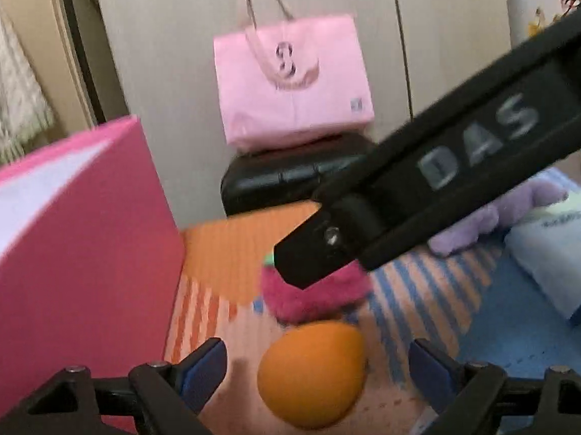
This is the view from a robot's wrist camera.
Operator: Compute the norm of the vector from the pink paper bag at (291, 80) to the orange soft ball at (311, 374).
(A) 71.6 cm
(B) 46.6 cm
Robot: (A) 71.6 cm
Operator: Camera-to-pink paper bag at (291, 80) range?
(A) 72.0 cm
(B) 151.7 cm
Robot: (A) 72.0 cm
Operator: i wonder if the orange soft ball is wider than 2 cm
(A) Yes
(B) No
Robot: (A) Yes
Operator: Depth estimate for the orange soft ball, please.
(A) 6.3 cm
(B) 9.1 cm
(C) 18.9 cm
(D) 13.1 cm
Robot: (D) 13.1 cm
